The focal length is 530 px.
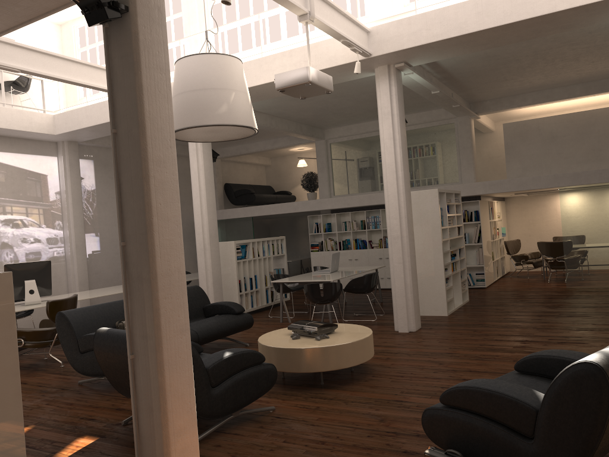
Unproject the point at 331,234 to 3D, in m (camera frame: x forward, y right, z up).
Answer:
(17.58, 0.90, -0.21)

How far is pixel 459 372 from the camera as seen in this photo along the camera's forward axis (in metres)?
7.03

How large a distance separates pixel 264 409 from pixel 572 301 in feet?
28.4

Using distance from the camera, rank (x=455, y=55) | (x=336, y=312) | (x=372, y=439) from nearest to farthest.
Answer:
1. (x=372, y=439)
2. (x=455, y=55)
3. (x=336, y=312)

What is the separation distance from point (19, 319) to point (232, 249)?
19.1 feet

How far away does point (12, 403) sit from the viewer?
4.09m

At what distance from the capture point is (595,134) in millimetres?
14258

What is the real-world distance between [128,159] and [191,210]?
49.7ft

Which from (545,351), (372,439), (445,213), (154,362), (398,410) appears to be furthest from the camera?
(445,213)

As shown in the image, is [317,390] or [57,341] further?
[57,341]

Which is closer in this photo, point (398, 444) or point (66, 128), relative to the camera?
point (398, 444)

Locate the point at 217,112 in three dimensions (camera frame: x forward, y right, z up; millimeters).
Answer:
(7579, -1252, 1662)

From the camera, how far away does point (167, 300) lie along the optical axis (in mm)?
4404

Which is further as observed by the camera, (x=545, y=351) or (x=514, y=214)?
(x=514, y=214)

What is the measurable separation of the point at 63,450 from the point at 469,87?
1196cm

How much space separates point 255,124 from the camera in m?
8.08

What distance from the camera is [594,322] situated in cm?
947

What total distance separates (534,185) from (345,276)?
231 inches

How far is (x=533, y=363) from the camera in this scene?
4.72 m

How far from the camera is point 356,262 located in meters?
16.8

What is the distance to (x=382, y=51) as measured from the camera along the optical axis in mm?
9140

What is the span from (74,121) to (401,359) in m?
10.1

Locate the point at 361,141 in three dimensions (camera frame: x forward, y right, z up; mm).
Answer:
(17233, 1856, 2827)
